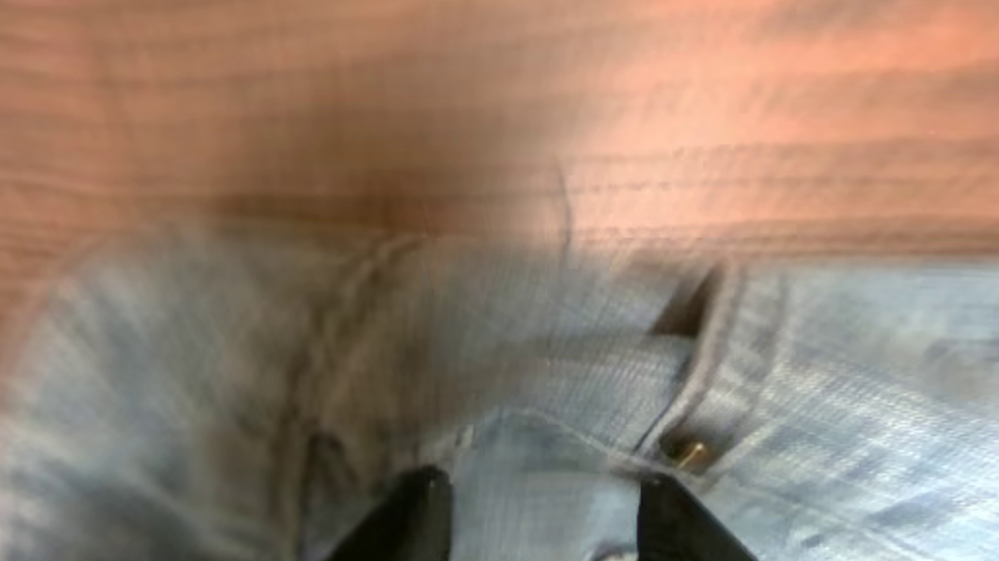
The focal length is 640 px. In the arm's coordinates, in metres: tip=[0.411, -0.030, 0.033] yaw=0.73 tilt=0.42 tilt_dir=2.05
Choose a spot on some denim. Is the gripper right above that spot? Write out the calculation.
Denim: pixel (922, 404)
Going straight down, the gripper lands at: (522, 419)
Error right in the picture: about 0.096 m
Error up in the picture: about 0.003 m
Picture right, in the arm's axes = (cos(yaw), sin(yaw)) = (cos(0.73), sin(0.73)) = (0.745, 0.667)
Picture up, in the arm's axes = (-sin(yaw), cos(yaw)) = (-0.667, 0.745)
Move = error right * picture right + error up * picture up = 0.096 * (0.745, 0.667) + 0.003 * (-0.667, 0.745) = (0.070, 0.066) m
Goal = tip + move = (0.411, -0.030) + (0.070, 0.066) = (0.481, 0.036) m
Length of the move = sqrt(0.070^2 + 0.066^2) = 0.096 m
Lined up (within 0.02 m)? 0.096 >= 0.02, so no
